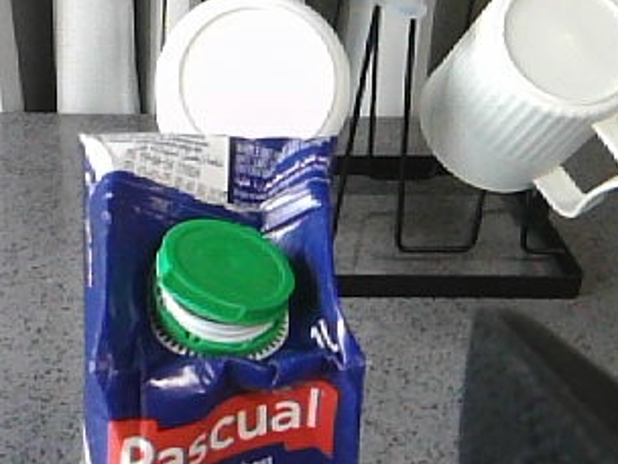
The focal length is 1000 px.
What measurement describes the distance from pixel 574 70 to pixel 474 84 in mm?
44

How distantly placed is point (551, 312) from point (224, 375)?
0.359 m

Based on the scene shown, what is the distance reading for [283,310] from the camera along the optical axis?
0.708 feet

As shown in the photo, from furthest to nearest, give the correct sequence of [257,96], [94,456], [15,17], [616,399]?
[15,17] → [257,96] → [94,456] → [616,399]

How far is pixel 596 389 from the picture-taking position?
9.7cm

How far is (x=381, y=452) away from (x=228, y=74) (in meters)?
0.175

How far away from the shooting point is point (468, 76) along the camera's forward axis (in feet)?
1.547

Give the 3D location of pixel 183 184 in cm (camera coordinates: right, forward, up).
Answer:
(-3.0, 23.8, 1.1)

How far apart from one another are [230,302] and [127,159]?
50 millimetres

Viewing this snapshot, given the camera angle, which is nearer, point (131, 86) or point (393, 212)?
point (393, 212)

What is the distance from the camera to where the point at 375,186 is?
0.616 m

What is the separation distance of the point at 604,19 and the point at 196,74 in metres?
0.188

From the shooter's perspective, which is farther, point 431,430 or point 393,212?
point 393,212

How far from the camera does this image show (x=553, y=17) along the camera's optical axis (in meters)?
0.458

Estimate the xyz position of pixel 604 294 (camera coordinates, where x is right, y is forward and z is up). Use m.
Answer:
(0.157, 0.557, -0.032)

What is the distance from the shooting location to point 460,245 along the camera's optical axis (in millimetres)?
560

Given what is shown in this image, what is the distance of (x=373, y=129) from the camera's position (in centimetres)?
60.6

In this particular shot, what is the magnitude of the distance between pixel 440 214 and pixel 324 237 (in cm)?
37.2

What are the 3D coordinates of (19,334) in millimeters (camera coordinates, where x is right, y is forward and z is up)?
(-141, 486, -50)

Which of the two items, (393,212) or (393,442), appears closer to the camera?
(393,442)

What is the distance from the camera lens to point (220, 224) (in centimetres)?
22.6

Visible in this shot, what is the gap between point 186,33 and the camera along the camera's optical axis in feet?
1.400

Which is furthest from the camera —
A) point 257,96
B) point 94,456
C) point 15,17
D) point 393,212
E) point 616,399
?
point 15,17
